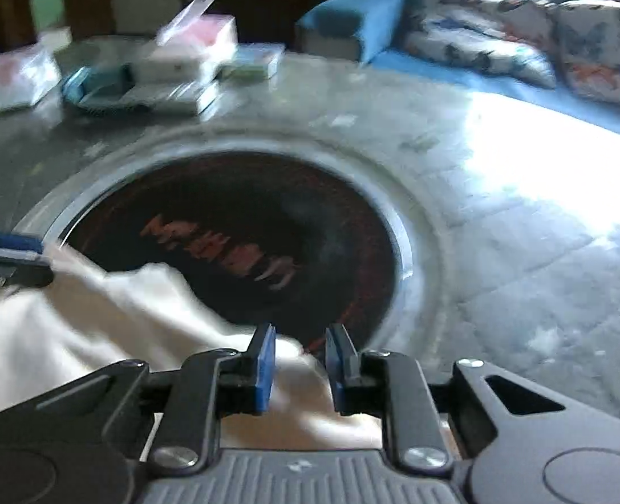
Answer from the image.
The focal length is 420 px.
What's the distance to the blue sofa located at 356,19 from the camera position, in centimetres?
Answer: ~118.1 centimetres.
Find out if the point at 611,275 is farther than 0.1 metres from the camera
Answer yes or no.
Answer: Yes.
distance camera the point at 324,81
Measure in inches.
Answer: ~17.7 inches.
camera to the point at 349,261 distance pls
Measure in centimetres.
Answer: ~25.7 centimetres.
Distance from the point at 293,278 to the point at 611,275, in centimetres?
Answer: ~21.9 centimetres.
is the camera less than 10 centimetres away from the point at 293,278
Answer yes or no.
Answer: No.
